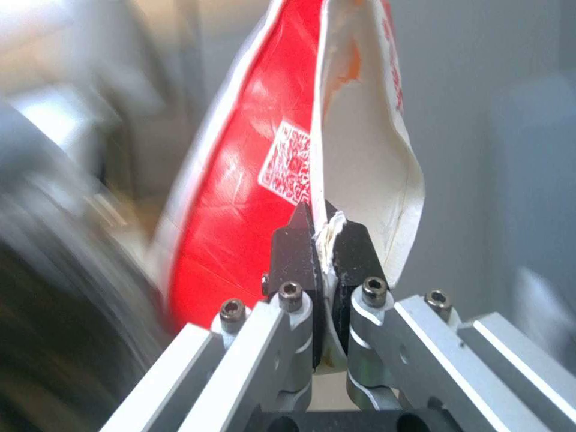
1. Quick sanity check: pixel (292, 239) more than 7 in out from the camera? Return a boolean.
False
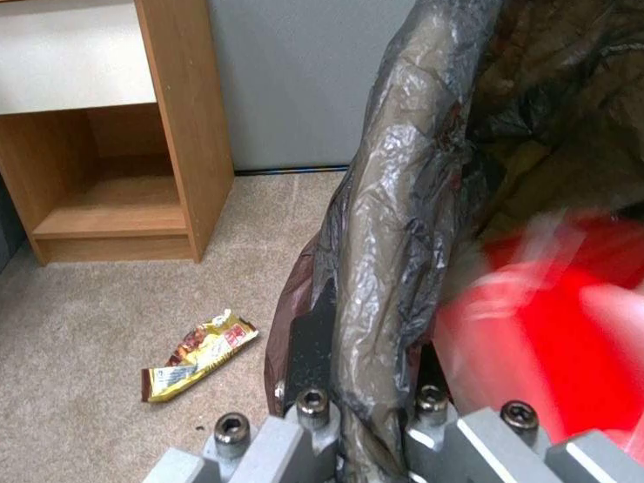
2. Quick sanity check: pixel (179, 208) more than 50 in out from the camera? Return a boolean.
False
